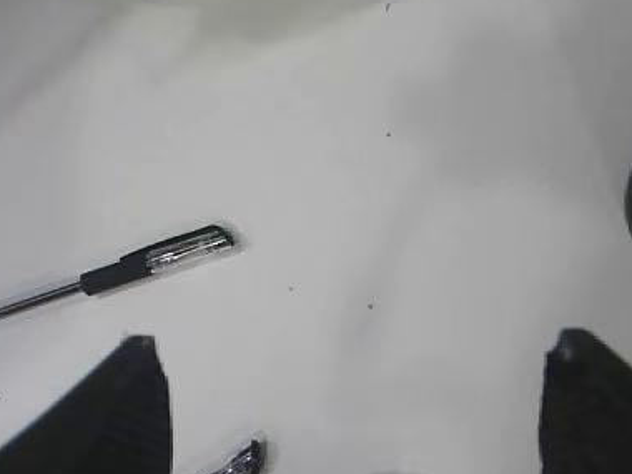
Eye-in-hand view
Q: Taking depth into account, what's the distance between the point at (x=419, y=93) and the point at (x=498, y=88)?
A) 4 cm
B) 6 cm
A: A
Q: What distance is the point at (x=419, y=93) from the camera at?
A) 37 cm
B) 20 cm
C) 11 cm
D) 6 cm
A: A
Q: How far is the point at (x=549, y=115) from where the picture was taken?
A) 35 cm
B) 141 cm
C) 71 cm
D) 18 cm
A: A
